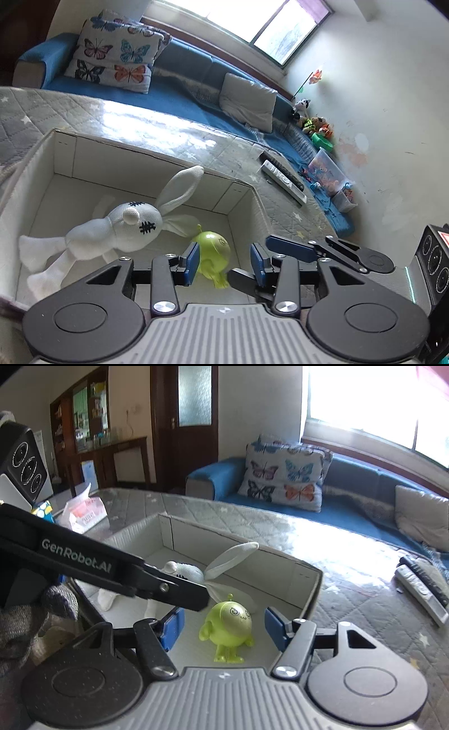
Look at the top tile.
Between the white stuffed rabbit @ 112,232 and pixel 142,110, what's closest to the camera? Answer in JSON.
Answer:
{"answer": "white stuffed rabbit @ 112,232"}
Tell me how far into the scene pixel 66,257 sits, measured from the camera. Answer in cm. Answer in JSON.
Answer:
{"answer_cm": 14.3}
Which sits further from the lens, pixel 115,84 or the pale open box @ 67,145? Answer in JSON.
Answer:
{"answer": "pixel 115,84"}
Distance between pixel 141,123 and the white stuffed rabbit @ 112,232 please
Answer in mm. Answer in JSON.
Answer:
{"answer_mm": 284}
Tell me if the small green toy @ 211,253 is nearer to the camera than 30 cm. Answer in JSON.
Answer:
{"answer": true}
